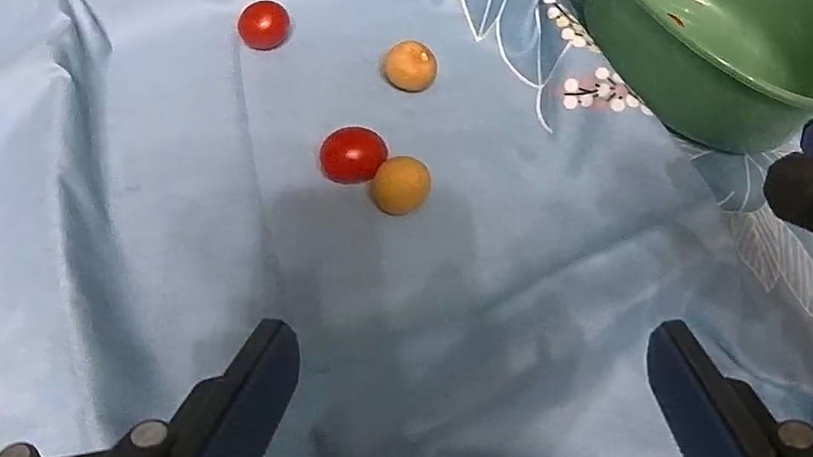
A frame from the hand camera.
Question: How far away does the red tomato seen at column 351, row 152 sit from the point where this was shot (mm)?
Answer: 223 mm

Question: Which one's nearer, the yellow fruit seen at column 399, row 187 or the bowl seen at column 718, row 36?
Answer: the yellow fruit

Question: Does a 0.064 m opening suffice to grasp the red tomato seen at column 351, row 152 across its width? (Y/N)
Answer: Y

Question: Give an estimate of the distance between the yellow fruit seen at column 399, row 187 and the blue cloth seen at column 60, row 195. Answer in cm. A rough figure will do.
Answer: 15 cm

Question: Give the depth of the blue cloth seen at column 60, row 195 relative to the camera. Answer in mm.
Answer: 163 mm

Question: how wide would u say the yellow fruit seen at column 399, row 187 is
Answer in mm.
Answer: 24 mm

